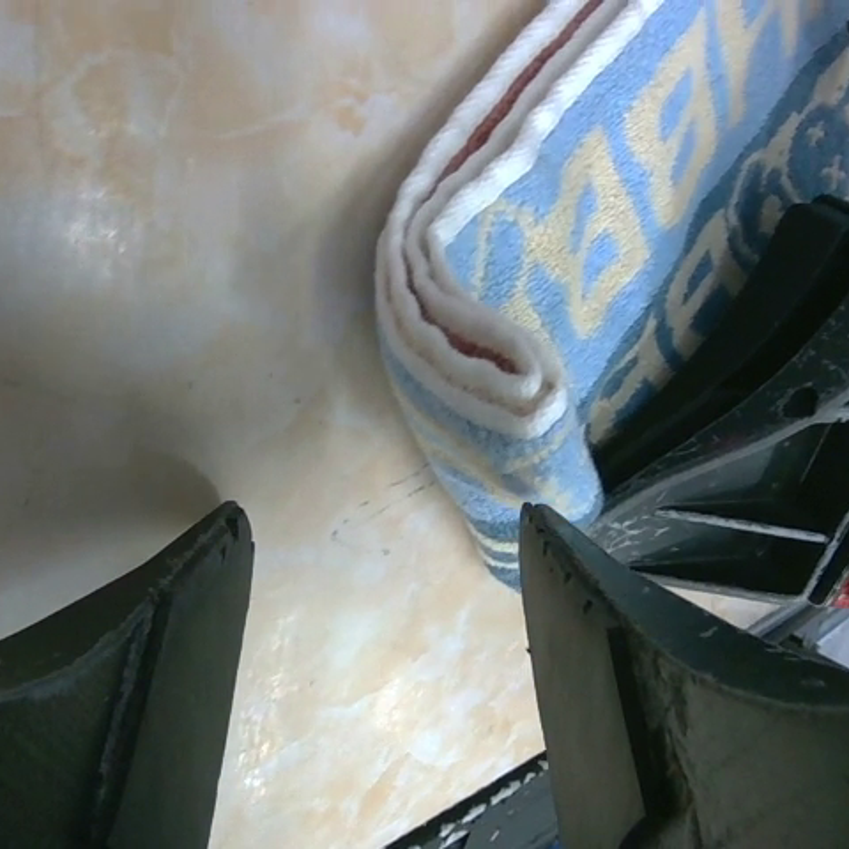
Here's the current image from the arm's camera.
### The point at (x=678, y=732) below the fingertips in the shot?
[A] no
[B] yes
B

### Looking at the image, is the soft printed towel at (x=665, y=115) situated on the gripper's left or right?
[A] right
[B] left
A

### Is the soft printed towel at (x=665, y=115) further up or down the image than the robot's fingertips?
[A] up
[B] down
A

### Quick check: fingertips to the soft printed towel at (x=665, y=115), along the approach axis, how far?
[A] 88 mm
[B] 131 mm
A

